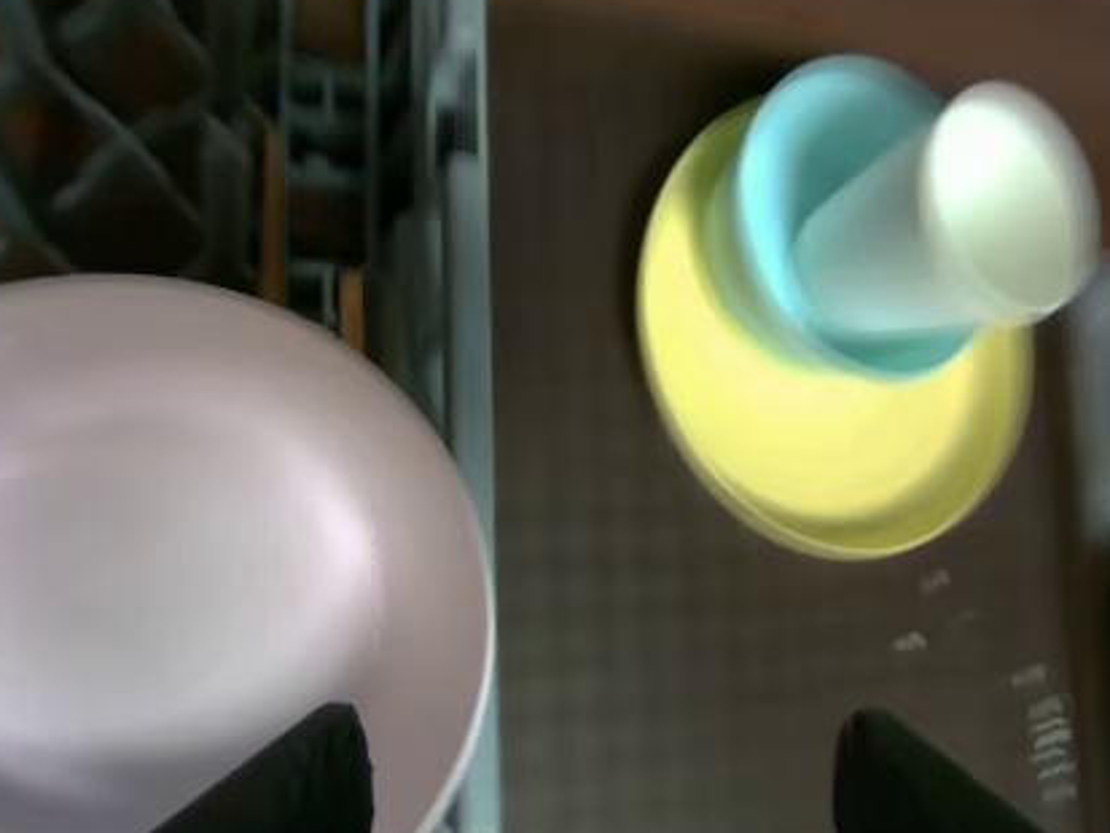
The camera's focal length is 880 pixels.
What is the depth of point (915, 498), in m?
0.36
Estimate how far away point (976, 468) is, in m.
0.37
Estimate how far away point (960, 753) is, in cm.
37.1
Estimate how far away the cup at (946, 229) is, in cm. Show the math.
Physical span ≈ 6.7 cm
Endpoints: (935, 121), (957, 327)
Apparent span = √((957 - 935)² + (327 - 121)²) = 207 px
Depth = focal length · physical span / apparent span = 880 · 6.7 / 207 = 28.5 cm
